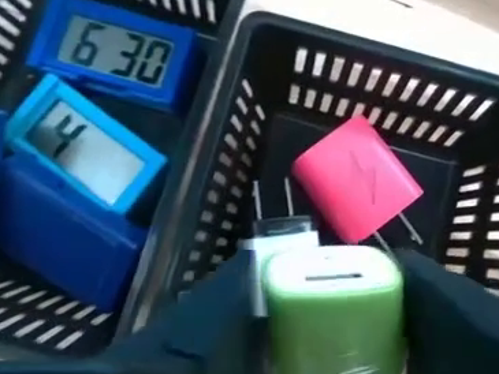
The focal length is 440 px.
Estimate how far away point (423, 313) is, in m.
0.089
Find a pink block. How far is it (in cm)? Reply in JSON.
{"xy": [356, 180], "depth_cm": 16.0}
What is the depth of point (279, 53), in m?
0.161
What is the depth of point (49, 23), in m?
0.184
